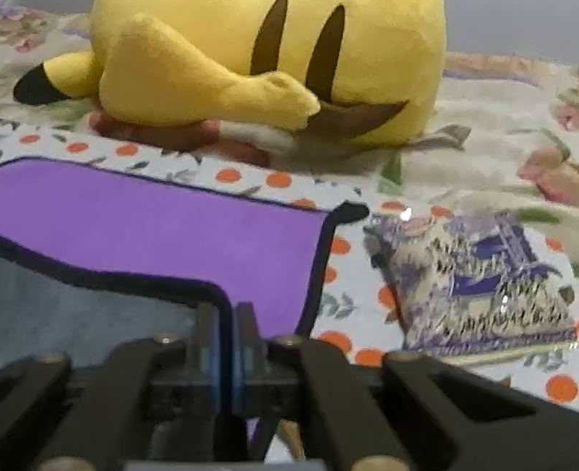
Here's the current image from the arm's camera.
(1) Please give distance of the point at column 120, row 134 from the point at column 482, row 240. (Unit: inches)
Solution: 14.7 in
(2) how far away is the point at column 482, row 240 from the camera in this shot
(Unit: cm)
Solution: 33.3 cm
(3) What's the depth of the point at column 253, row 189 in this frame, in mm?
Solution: 424 mm
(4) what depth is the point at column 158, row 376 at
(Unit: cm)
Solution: 9.3 cm
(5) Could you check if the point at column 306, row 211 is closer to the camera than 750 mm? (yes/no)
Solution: yes
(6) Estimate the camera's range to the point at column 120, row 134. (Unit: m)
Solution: 0.526 m
